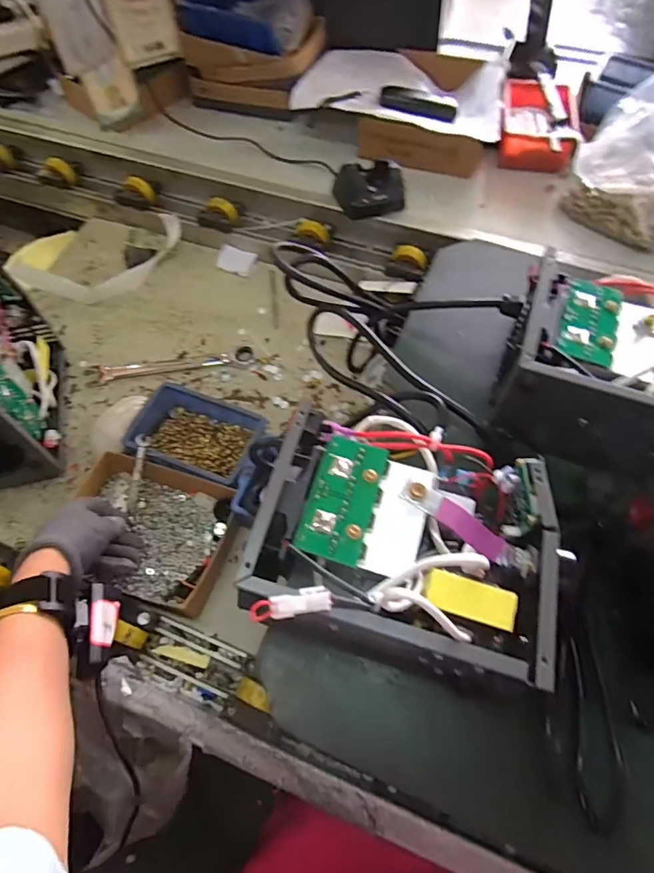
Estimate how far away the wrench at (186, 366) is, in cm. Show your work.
Edges: (98, 377), (255, 355)
Actual size parallel to the image plane ≈ 21.4 cm
Apparent size = √((255 - 98)² + (377 - 355)²) = 159 px
Focal length ≈ 490 px
Depth = focal length · actual size / apparent size = 490 · 21.4 / 159 = 65.9 cm
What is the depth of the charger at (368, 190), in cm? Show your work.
Edges: (332, 190), (405, 190)
Actual size parallel to the image plane ≈ 9.8 cm
Apparent size = 405 - 332 = 73 px
Depth = focal length · actual size / apparent size = 490 · 9.8 / 73 = 65.8 cm
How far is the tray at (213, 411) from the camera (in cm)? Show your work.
Edges: (146, 398), (262, 435)
Actual size parallel to the image plane ≈ 14.6 cm
Apparent size = √((262 - 146)² + (435 - 398)²) = 122 px
Depth = focal length · actual size / apparent size = 490 · 14.6 / 122 = 58.6 cm
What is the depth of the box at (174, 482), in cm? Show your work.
Edges: (76, 493), (231, 551)
Actual size parallel to the image plane ≈ 17.8 cm
Apparent size = √((231 - 76)² + (551 - 493)²) = 165 px
Depth = focal length · actual size / apparent size = 490 · 17.8 / 165 = 52.9 cm
